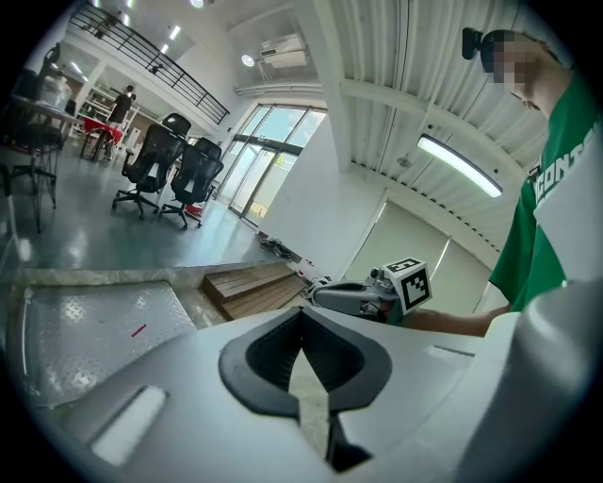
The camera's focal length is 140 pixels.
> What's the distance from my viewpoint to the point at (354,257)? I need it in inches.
112.8 inches.
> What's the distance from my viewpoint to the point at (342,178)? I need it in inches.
118.5 inches.
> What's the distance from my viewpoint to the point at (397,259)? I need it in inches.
105.3 inches.
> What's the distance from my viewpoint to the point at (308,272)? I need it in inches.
117.5 inches.
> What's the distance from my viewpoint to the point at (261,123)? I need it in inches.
171.2 inches.
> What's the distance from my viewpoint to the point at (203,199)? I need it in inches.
66.1 inches.
